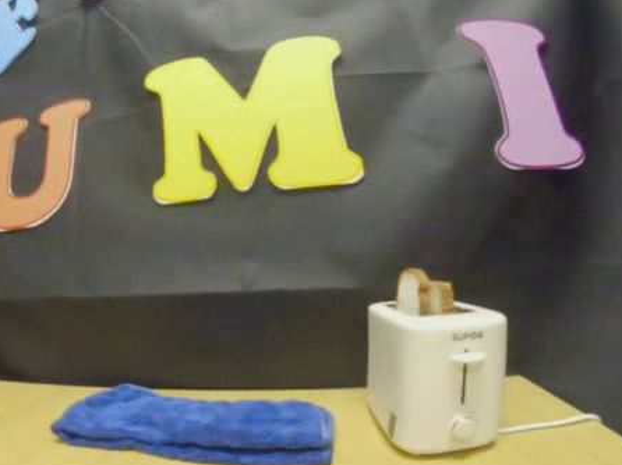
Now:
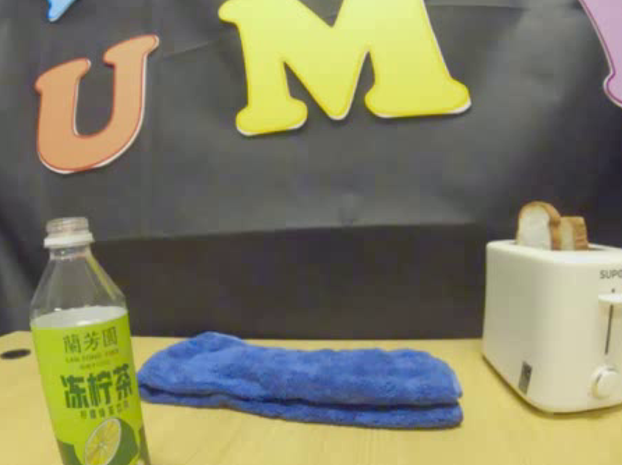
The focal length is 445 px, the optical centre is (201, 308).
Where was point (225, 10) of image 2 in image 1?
[150, 79]
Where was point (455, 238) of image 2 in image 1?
[346, 299]
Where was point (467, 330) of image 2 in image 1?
[356, 380]
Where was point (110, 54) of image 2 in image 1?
[45, 116]
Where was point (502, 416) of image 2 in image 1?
[372, 457]
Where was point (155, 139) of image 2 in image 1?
[81, 204]
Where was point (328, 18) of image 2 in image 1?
[242, 91]
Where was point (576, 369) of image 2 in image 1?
[435, 417]
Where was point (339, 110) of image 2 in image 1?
[244, 182]
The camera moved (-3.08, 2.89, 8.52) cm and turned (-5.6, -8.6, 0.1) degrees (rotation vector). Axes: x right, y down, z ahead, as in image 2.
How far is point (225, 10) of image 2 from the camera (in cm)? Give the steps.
In image 1: (150, 79)
Lens distortion: too large to triangulate
Estimated depth: about 64.1 cm
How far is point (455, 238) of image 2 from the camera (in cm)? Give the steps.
In image 1: (346, 299)
Lens distortion: too large to triangulate
Estimated depth: about 53.6 cm
